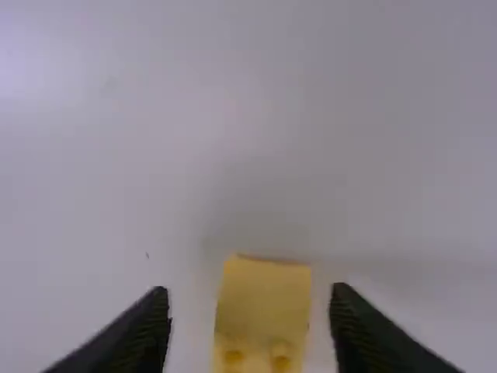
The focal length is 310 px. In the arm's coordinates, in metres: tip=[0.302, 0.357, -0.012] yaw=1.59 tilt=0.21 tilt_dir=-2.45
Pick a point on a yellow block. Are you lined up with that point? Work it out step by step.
Yellow block: pixel (264, 304)
Where the gripper would land: (252, 296)
Offset right in the image ~ 0.003 m
Offset up in the image ~ -0.002 m
Image right, in the arm's axes = (cos(yaw), sin(yaw)) = (cos(1.59), sin(1.59)) = (-0.019, 1.000)
Image up, in the arm's axes = (-sin(yaw), cos(yaw)) = (-1.000, -0.019)
Move = offset right * image right + offset up * image up = 0.003 * (-0.019, 1.000) + (-0.002) * (-1.000, -0.019) = (0.002, 0.003) m
Goal = tip + move = (0.302, 0.357) + (0.002, 0.003) = (0.304, 0.360) m
Length of the move = sqrt(0.002**2 + 0.003**2) = 0.004 m
Lined up (within 0.02 m)? 0.004 < 0.02, so yes
